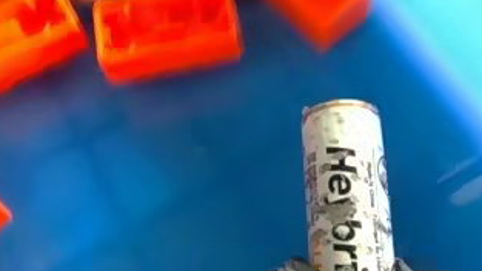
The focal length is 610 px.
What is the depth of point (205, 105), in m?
0.145
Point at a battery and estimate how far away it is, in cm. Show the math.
Location: (348, 219)
Opposite edges: (310, 248), (392, 242)
Apparent size = √((392 − 310)² + (248 − 242)²) = 82 px
True size ≈ 1.4 cm
Distance = focal length × true size / apparent size = 610 × 1.4 / 82 = 10.4 cm
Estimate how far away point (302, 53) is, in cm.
14.5
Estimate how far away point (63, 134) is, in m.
0.146
